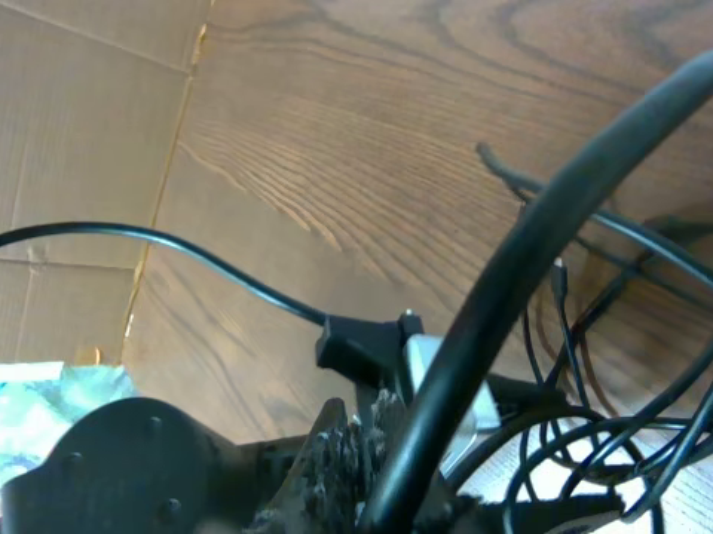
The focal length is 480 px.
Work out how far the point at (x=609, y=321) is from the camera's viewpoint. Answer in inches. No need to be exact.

13

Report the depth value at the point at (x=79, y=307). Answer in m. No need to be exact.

0.89

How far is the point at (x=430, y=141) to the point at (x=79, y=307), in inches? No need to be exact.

30

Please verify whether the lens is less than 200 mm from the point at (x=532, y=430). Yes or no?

No.

